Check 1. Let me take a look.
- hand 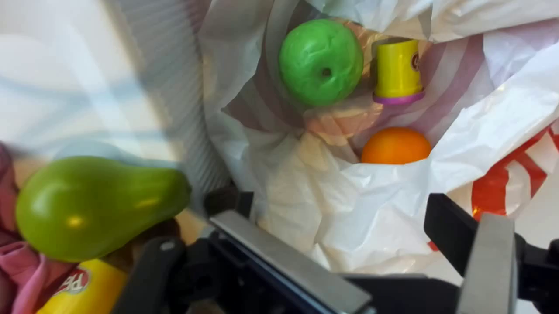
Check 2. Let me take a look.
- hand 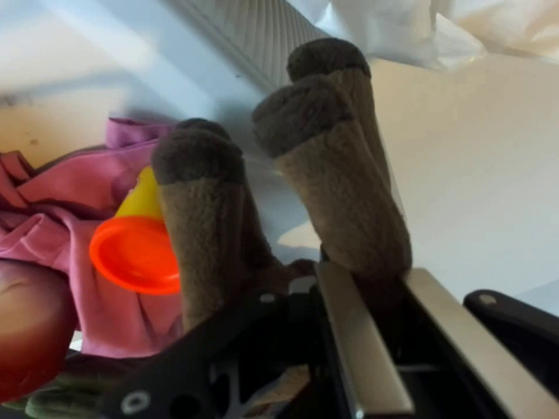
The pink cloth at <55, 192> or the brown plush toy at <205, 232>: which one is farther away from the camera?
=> the pink cloth
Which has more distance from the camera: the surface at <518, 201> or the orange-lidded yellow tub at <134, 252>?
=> the surface at <518, 201>
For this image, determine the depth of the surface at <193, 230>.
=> 134mm
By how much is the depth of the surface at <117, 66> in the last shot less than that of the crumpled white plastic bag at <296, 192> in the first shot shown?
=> 107mm
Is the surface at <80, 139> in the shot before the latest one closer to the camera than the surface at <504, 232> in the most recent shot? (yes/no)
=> yes
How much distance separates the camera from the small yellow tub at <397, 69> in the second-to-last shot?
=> 310mm
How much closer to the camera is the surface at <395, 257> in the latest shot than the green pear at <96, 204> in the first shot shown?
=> 60mm
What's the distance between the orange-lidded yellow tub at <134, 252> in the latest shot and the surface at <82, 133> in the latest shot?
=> 69mm
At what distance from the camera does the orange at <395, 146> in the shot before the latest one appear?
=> 356mm
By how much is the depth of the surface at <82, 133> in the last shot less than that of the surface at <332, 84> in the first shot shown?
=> 62mm
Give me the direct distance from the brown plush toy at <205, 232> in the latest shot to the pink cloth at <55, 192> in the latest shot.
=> 135mm
